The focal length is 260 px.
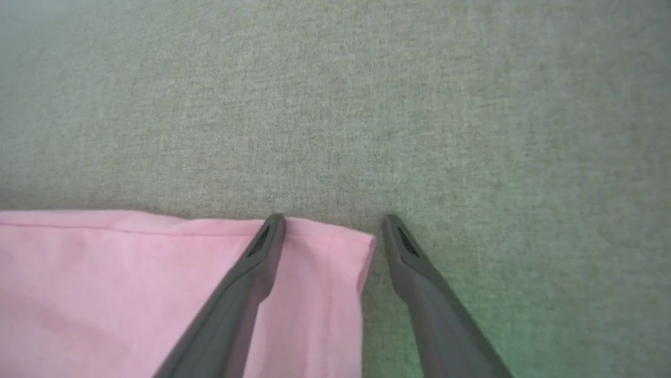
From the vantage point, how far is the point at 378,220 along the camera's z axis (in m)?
0.095

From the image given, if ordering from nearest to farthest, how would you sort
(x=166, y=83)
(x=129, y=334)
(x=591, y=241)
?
(x=591, y=241), (x=129, y=334), (x=166, y=83)

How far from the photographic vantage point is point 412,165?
9.6 cm

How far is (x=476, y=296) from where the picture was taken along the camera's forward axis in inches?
3.35

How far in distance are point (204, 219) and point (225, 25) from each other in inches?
3.83

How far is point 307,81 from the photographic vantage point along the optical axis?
11.1 cm

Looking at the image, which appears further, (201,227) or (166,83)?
(166,83)

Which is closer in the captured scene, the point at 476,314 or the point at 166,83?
the point at 476,314

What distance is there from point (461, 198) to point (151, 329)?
0.132 meters

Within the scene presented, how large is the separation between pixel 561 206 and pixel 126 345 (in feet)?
0.577

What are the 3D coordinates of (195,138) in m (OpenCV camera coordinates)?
(-0.063, -0.022, 0.118)

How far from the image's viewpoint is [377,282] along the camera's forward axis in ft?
0.305

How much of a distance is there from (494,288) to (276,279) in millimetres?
76

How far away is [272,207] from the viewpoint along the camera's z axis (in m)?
0.104

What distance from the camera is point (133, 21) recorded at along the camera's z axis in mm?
148

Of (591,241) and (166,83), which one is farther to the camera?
(166,83)

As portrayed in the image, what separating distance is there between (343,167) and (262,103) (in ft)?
0.154

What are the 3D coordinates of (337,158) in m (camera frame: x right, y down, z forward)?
(0.002, -0.011, 0.102)

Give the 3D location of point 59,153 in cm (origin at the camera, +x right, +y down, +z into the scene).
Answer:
(-15.2, -1.9, 13.7)

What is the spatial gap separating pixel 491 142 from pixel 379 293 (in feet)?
0.220

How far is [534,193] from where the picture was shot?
0.283 feet

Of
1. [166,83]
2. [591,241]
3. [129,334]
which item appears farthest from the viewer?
[166,83]

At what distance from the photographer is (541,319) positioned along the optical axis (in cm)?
8.1
